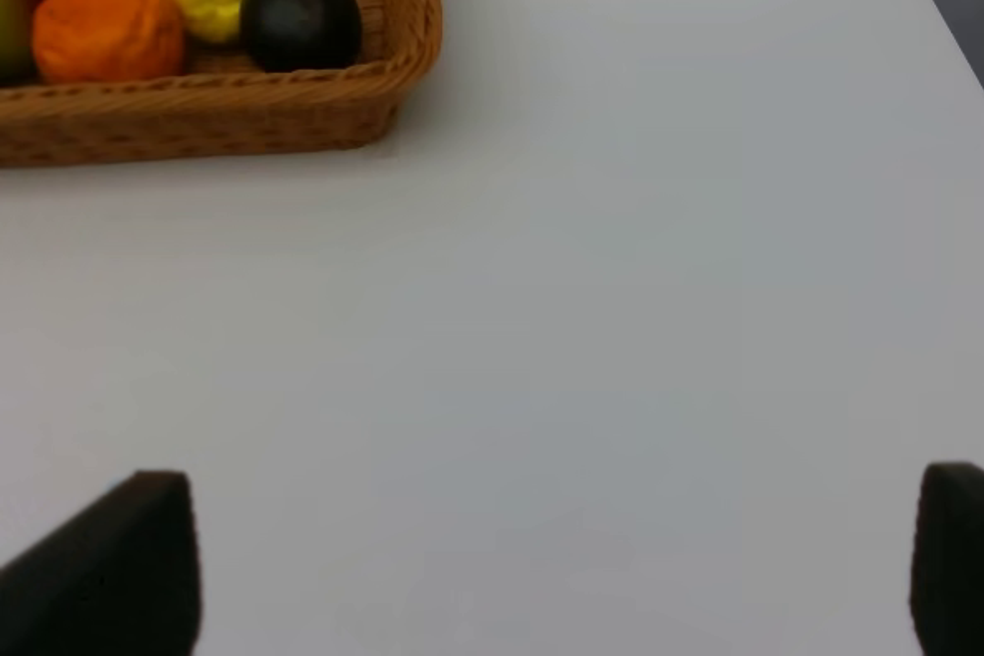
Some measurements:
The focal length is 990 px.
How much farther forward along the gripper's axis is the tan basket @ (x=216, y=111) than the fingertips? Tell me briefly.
Approximately 37.2 cm.
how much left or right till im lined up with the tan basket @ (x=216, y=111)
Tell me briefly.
15.2 cm left to line up with the tan basket @ (x=216, y=111).
